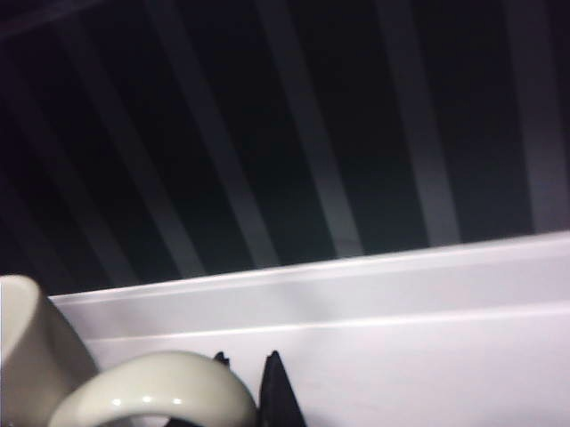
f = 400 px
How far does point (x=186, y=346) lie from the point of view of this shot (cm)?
Approx. 39.0 cm
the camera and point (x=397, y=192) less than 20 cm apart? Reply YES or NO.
NO
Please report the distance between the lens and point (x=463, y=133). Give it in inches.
Approx. 11.7 in
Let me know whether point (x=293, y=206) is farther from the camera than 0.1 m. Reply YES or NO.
YES
